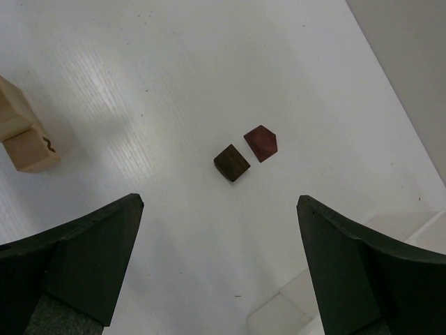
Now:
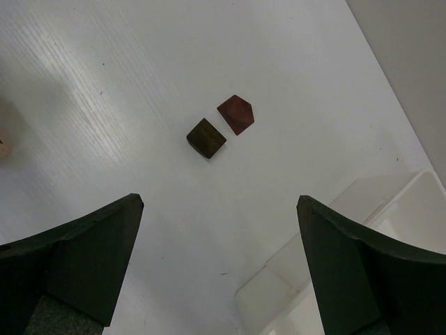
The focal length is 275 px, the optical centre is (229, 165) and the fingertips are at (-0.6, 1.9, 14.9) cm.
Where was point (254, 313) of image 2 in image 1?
out of view
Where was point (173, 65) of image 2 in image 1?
[207, 96]
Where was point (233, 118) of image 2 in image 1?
[258, 146]
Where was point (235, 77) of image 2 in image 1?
[261, 110]
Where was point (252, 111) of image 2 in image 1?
[276, 141]
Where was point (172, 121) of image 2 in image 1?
[201, 145]
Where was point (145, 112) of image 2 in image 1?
[178, 134]
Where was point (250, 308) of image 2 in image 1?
[261, 332]
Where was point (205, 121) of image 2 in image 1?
[231, 146]
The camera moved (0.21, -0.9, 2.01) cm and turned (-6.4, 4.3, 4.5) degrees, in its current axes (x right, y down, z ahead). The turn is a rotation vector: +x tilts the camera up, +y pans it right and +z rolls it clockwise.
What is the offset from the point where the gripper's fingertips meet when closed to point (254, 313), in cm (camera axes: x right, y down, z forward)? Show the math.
Match in image 1: out of view, so can't triangulate
Depth by eye ≈ 26.5 cm
Right of the camera ≈ 2.5 cm
Down from the camera ≈ 14.4 cm
Offset = (right, down, depth) - fingertips = (2.5, 14.4, 26.5) - (-0.6, 1.9, 14.9) = (3.1, 12.5, 11.6) cm
Between the fingers? no
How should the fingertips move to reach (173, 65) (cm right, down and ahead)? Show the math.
Match in image 1: (207, 96)
Lens distortion: small
With the camera's turn undone = (207, 96) rotated by (6.4, -4.3, -4.5) degrees = (178, 64)
Shift in x = 178 - 173 = 5 px, too small to triangulate
Depth by eye ≈ 30.6 cm
Right of the camera = (x - centre x) * depth / focal length = (173 - 229) * 30.6 / 275 = -6.2 cm
Down from the camera = (y - centre y) * depth / focal length = (65 - 165) * 30.6 / 275 = -11.1 cm
Offset = (right, down, depth) - fingertips = (-6.2, -11.1, 30.6) - (-0.6, 1.9, 14.9) = (-5.6, -13.0, 15.7) cm
Between the fingers? no
